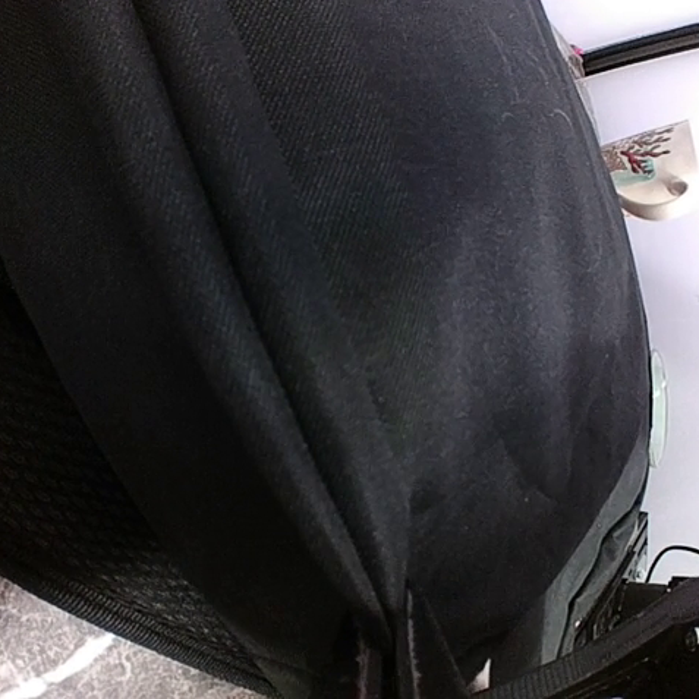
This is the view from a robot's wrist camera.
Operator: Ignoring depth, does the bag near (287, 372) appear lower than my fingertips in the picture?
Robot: nope
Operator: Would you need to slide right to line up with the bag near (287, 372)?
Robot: nope
